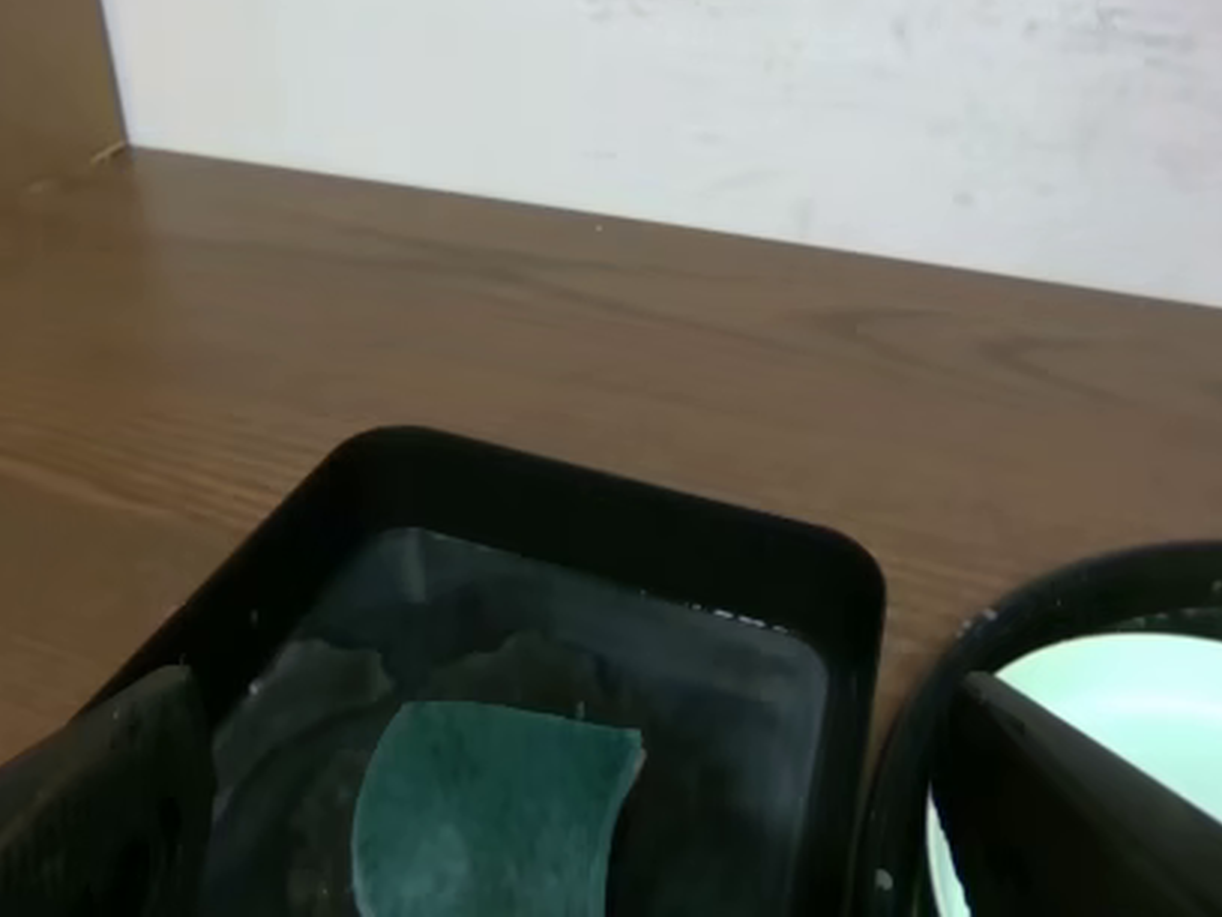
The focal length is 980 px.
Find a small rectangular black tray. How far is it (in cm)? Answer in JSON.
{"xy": [453, 543], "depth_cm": 35.8}
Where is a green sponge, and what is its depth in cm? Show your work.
Pixel: (498, 783)
Opposite edges: (357, 809), (618, 809)
Apparent span = 618 - 357 = 261 px
Real span ≈ 6.4 cm
Distance from the camera = focal length × real span / apparent span = 980 × 6.4 / 261 = 24.0 cm
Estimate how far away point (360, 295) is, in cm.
52.5
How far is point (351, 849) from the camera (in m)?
0.23
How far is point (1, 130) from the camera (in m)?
0.60
